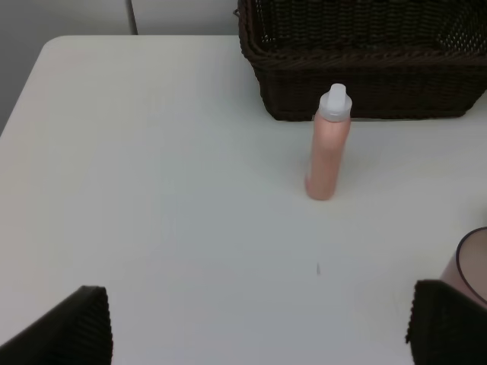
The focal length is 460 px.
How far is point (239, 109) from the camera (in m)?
0.558
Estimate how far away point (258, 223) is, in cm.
44.8
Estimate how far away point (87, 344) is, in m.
0.106
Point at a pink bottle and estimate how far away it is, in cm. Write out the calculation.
Position in the image: (329, 145)
Edges: (313, 139), (344, 144)
Apparent span = √((344 − 313)² + (144 − 139)²) = 31 px
Real span ≈ 2.8 cm
Depth = focal length × real span ÷ apparent span = 460 × 2.8 ÷ 31 = 41.5 cm
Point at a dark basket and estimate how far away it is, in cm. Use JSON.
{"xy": [358, 61], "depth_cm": 45.9}
